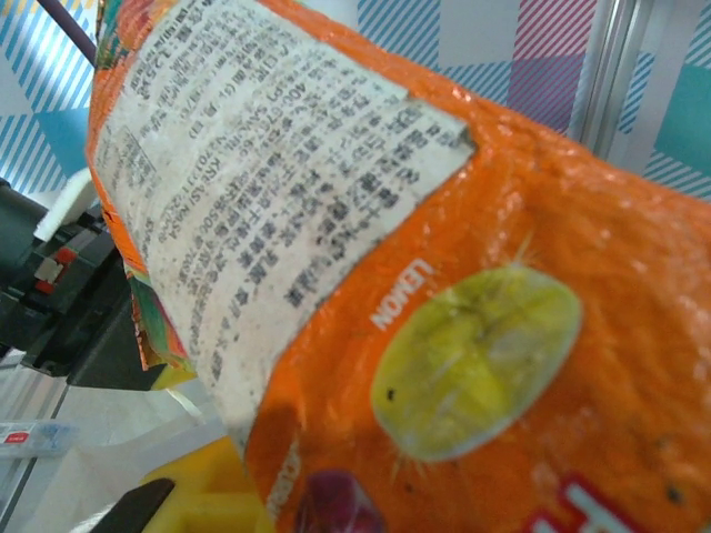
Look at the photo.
Of the surface at (x=346, y=164) and the surface at (x=623, y=82), the more remote from the camera is the surface at (x=623, y=82).
The surface at (x=158, y=131) appears at a camera distance of 7.3 cm.
In camera coordinates, the surface at (x=33, y=180) has a depth of 48.6 cm.
The distance from the surface at (x=346, y=164) to the surface at (x=358, y=71) is 1.7 cm.
As the crow flies, the surface at (x=222, y=60) to the surface at (x=158, y=131) is 1.6 cm.
In the comparison between the surface at (x=583, y=60) and the surface at (x=222, y=60), the closer to the camera is the surface at (x=222, y=60).
The 3D distance between the surface at (x=623, y=82) and the surface at (x=583, y=60) comes to 5.2 cm.
